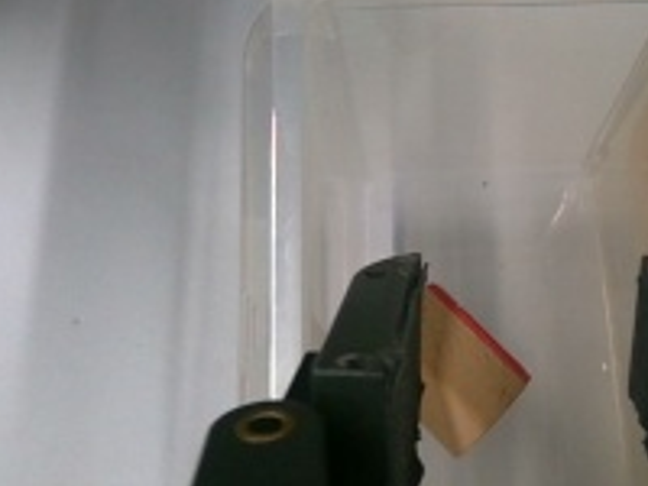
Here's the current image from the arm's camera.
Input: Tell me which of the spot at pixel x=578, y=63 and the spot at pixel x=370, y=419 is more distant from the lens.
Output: The spot at pixel x=578, y=63.
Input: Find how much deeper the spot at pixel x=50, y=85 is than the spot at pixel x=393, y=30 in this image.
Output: Roughly 11.3 cm.
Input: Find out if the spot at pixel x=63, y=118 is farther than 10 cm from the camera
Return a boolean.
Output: True
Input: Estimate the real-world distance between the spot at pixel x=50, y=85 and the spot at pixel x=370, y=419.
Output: Roughly 20.6 cm.
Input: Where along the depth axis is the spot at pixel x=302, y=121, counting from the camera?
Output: Roughly 12.6 cm.
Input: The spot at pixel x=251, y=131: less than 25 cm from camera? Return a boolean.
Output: True
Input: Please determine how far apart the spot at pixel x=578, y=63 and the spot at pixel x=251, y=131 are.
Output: Roughly 6.7 cm.
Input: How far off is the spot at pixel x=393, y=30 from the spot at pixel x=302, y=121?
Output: Roughly 2.5 cm.
